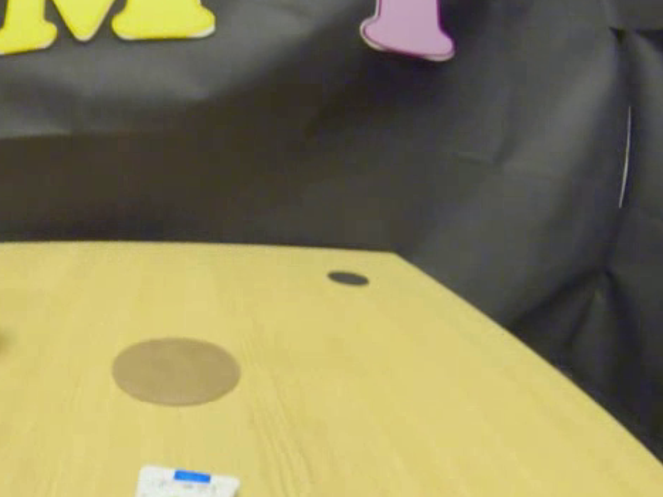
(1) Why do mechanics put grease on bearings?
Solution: Grease reduces friction and wear between the moving parts.
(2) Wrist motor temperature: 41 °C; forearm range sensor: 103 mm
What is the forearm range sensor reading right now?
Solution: 103 mm
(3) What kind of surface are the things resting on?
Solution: A light wood-look tabletop
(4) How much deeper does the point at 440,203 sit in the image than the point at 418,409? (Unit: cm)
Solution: 42.4 cm
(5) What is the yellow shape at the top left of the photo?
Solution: It looks like the lower part of a yellow letter M.
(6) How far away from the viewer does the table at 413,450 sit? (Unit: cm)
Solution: 25.2 cm
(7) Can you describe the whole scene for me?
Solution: A light wood-look table has a flat brown disc and a smaller dark oval on it, with part of a white item with a blue patch at the bottom edge. Behind and beside the table hangs creased black material. The lower parts of yellow and purple letter shapes show along the top.
